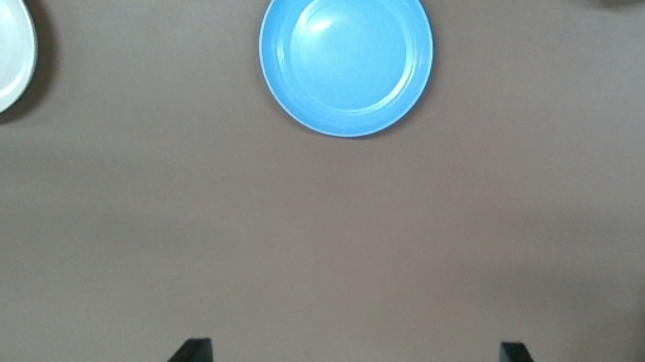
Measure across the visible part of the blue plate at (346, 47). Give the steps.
Actual size: about 20.3 cm
Opposite edges: (258, 48), (434, 48)
Size in pixels = 434 - 258 = 176 px
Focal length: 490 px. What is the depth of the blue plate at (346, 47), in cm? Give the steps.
Distance = focal length * actual size / size in pixels = 490 * 20.3 / 176 = 56.5 cm
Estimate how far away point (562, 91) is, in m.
0.58
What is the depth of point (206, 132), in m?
0.60
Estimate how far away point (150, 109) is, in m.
0.59
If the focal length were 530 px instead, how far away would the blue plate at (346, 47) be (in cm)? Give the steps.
Distance = focal length * actual size / size in pixels = 530 * 20.3 / 176 = 61.1 cm
